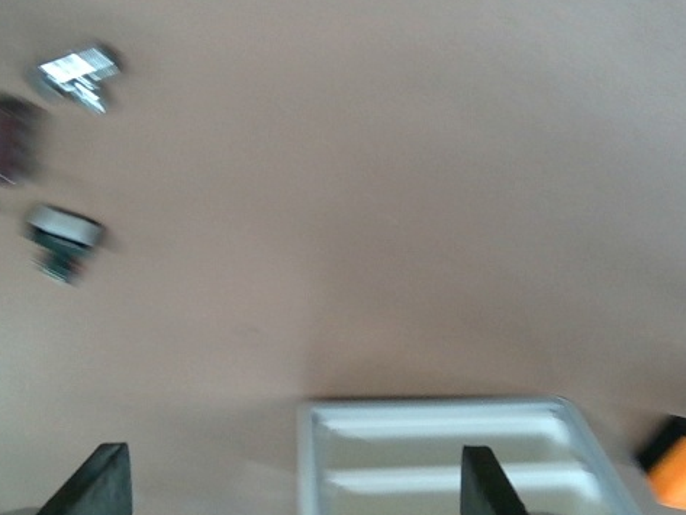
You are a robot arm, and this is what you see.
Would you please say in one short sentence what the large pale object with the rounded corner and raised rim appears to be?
It appears to be a shallow tray or container.
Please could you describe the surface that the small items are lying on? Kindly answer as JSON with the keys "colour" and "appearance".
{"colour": "beige", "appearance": "plain"}
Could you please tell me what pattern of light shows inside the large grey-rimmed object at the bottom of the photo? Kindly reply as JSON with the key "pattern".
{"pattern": "pale horizontal bands"}
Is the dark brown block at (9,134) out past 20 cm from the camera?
Yes
